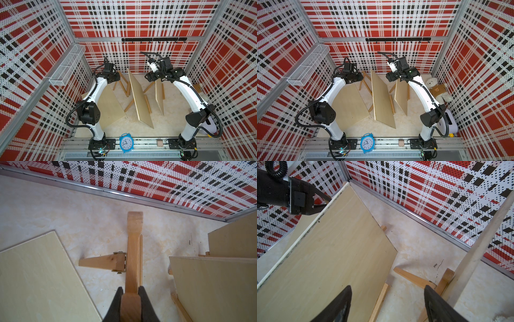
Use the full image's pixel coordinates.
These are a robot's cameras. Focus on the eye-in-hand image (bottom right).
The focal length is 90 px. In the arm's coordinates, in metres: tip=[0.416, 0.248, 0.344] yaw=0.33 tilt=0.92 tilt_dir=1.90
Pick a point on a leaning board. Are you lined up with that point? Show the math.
Leaning board: at (334, 244)
Spot straight below the gripper: (387, 288)
Gap right in the picture ≈ -0.102 m
Gap up in the picture ≈ 0.073 m
Picture right, in the arm's axes = (cos(yaw), sin(yaw)) = (cos(0.33), sin(0.33)) = (0.946, 0.324)
Picture up, in the arm's axes = (-sin(yaw), cos(yaw)) = (-0.324, 0.946)
Move = gap right × picture right + gap up × picture up = -0.102 × (0.946, 0.324) + 0.073 × (-0.324, 0.946) = (-0.120, 0.036) m
Target = tip + move = (0.416, 0.248) + (-0.120, 0.036) = (0.296, 0.284) m
Distance to move = √((-0.120)² + 0.036²) = 0.125 m
Lined up (within 0.02 m)? 0.125 ≥ 0.02, so no
